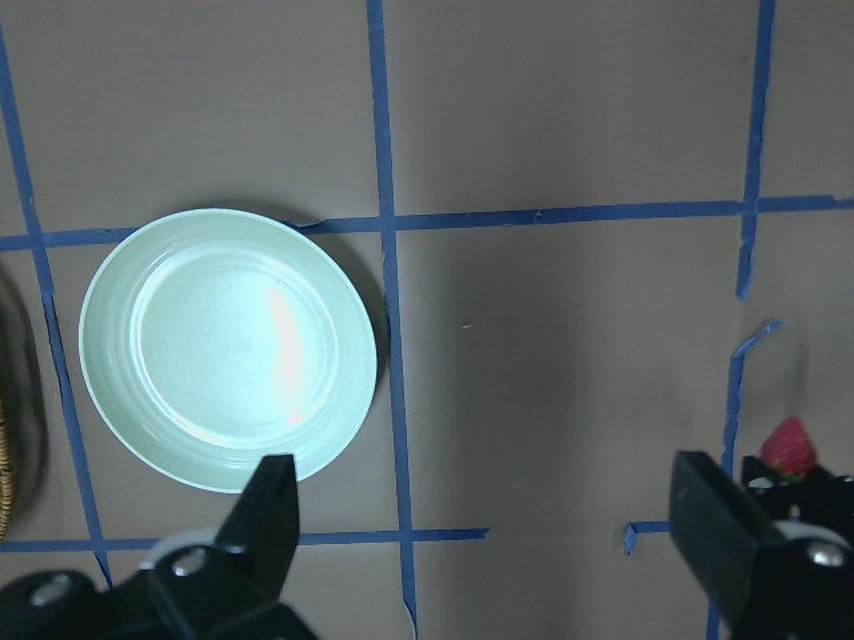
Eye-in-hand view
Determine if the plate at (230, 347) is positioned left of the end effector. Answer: yep
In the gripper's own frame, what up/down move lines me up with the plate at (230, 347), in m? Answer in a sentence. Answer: You'd move 0.038 m down.
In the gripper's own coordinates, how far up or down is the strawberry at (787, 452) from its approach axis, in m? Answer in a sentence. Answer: Move 0.066 m down.
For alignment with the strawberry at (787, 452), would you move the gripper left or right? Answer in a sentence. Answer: It's right for the strawberry at (787, 452).
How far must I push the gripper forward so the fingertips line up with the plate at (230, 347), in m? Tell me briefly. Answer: 0.266 m ahead.
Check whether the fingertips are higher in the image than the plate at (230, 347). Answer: Nope.
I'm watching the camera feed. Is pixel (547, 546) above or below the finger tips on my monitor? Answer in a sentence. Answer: In the camera image, pixel (547, 546) is below the finger tips.
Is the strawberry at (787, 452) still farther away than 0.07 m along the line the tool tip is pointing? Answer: yep
